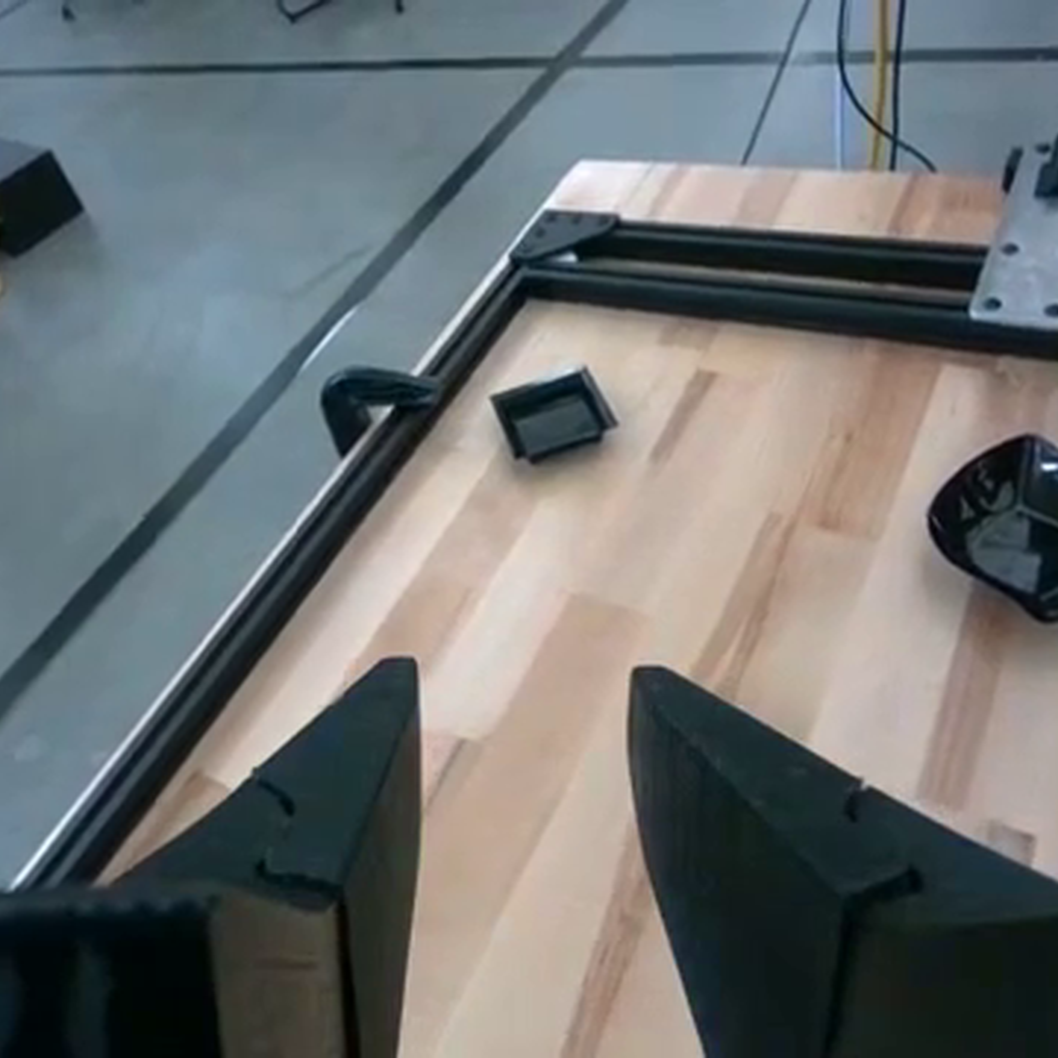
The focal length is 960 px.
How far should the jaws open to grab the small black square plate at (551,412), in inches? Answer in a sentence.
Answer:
The width of the small black square plate at (551,412) is 2.4 inches.
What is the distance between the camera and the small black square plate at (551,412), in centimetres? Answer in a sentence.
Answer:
Along the camera's viewing axis, the small black square plate at (551,412) is 57.0 centimetres out.
